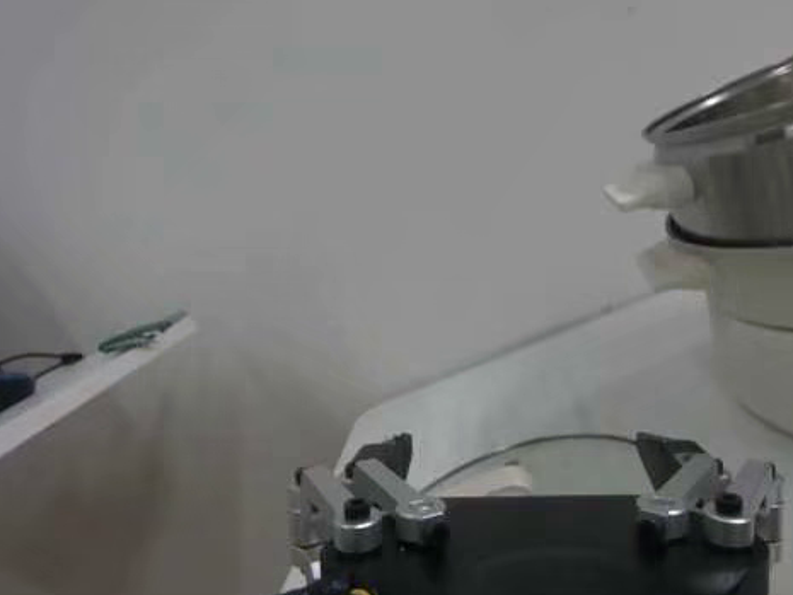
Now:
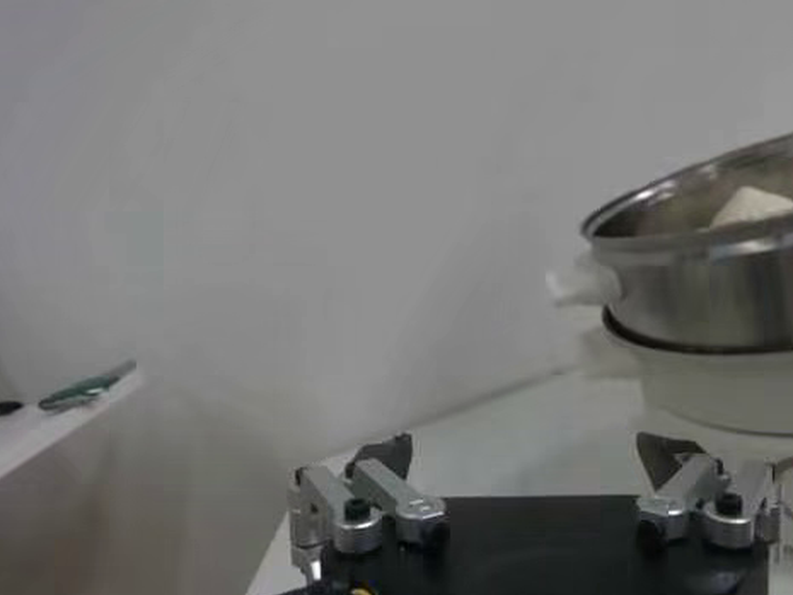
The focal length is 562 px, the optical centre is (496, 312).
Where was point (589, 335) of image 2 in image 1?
[653, 249]
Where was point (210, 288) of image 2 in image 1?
[254, 236]
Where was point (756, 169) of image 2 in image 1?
out of view
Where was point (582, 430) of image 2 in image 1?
[638, 362]
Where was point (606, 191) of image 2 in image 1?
[655, 117]
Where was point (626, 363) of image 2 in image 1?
[695, 271]
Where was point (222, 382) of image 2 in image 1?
[270, 331]
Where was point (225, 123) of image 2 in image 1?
[260, 64]
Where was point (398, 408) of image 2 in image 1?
[445, 352]
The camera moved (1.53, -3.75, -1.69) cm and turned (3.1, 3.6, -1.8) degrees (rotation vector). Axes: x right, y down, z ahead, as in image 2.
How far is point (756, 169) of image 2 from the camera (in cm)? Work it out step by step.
Match in image 1: out of view, so can't triangulate
Depth by eye ~ 50.1 cm
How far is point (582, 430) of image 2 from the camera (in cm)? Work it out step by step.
Match in image 1: (638, 362)
Lens distortion: small
Corrected for the turn = (638, 362) rotated by (-3.1, -3.6, 1.8) degrees = (600, 396)
Disparity in y = 396 - 430 = -34 px
Pixels from centre = 396 - 312 = 84 px
Depth = (focal length * move down - pixels from centre * move ahead) / disparity = (562 * (-3.75) - 84 * (-1.69)) / (-34) = (-2107.5 - (-141.96)) / (-34) = -1965.54 / (-34) = 57.8 cm
